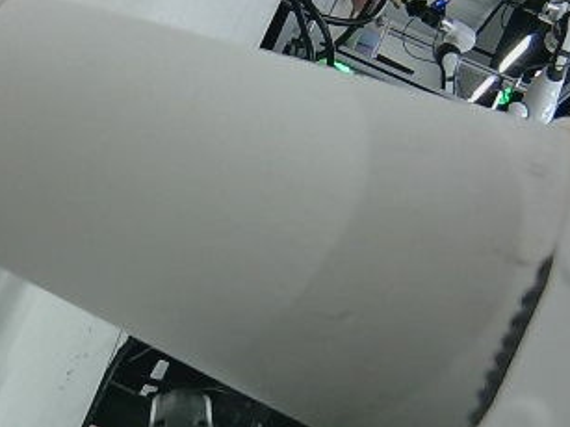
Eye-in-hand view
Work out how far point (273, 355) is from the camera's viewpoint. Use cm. 12.8
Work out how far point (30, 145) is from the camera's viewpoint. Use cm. 13.8
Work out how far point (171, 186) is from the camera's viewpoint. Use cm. 13.0
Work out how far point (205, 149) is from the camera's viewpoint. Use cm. 13.0
